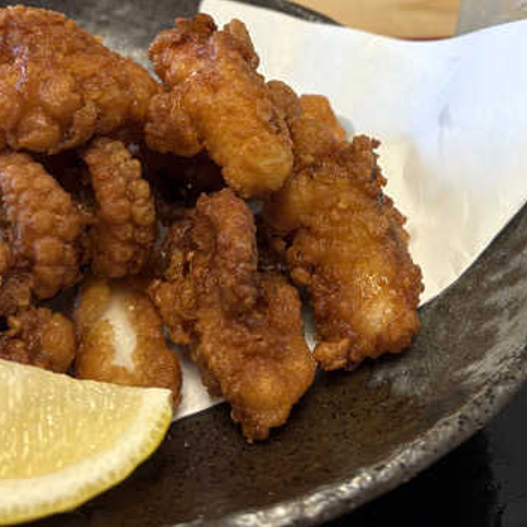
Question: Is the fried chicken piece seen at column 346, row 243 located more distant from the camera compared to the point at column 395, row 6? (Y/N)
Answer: N

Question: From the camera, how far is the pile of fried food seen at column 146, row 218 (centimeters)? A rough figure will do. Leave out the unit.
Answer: 28

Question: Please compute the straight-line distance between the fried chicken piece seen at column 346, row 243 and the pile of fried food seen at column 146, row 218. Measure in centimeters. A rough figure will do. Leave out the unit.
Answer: 5

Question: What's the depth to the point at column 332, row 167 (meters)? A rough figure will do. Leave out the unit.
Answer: 0.30

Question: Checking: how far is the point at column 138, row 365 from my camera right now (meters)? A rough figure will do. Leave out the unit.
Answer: 0.27

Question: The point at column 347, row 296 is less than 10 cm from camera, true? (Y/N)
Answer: N

